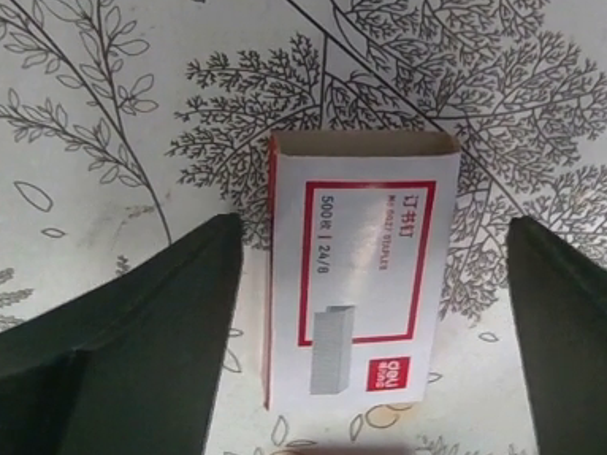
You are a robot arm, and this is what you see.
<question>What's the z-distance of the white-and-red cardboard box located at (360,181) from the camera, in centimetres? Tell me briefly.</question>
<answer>Looks like 13.6 cm.</answer>
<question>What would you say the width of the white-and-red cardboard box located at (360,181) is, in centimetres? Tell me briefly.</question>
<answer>My estimate is 3.7 cm.</answer>
